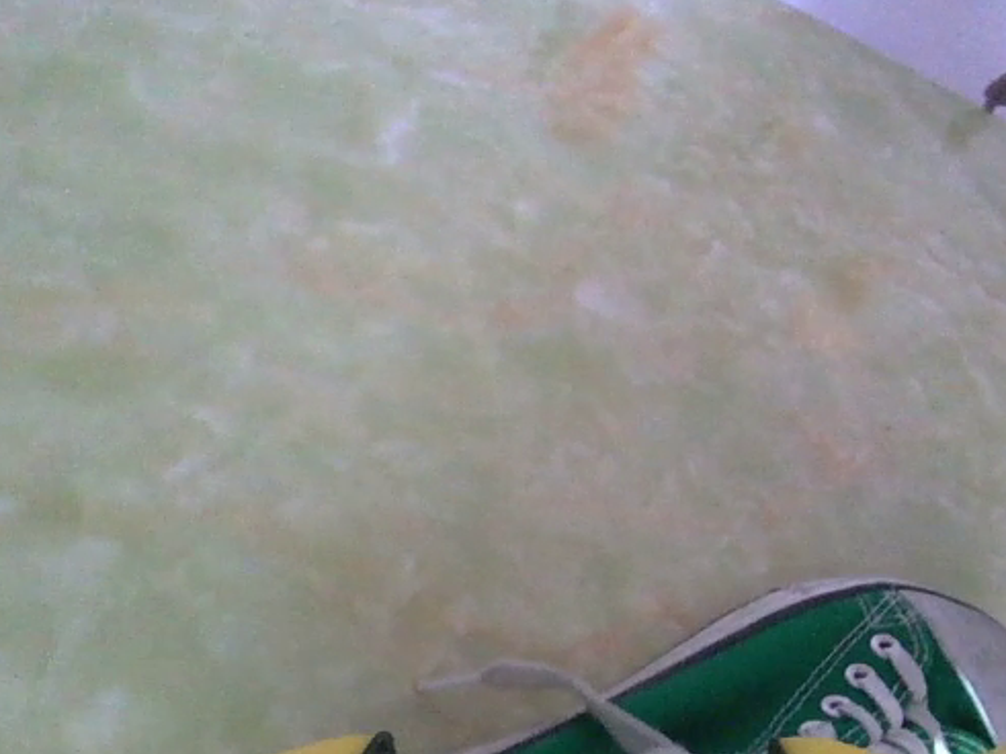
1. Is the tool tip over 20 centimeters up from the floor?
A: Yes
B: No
B
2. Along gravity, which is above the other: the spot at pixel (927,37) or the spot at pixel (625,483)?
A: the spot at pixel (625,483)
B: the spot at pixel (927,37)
B
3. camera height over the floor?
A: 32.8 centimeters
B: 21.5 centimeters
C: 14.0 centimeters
B
